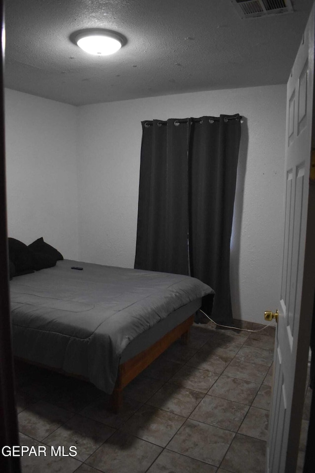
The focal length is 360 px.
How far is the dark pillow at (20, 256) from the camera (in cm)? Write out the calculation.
Edges: (11, 237), (18, 275)
Physical size ≈ 40.8 cm
Size in pixels = √((18 − 11)² + (275 − 237)²) = 39 px
Depth = focal length × physical size ÷ size in pixels = 360 × 40.8 ÷ 39 = 376.6 cm
